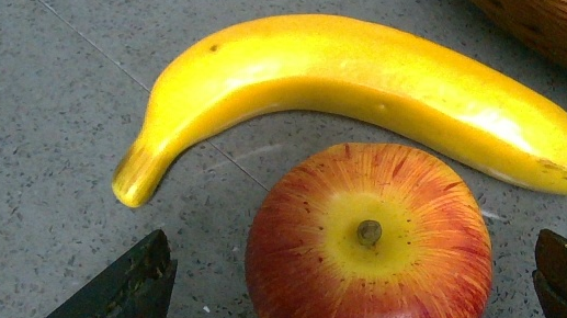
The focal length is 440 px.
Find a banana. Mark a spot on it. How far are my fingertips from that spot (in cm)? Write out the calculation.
Where the fingertips would meet: at (344, 237), depth ≈ 10.2 cm
Banana: at (372, 101), depth ≈ 17.6 cm
Forward = object depth - fingertip depth = 17.6 - 10.2 = 7.4 cm
Right of the fingertips ≈ 1.8 cm
Down from the fingertips ≈ -3.9 cm
Distance = √(forward² + right² + down²) = √(7.4² + 1.8² + (-3.9)²) = 8.6 cm
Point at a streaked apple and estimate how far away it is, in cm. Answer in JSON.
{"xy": [367, 264], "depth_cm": 10.3}
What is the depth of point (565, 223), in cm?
18.6
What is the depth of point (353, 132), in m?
0.20
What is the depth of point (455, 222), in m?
0.11
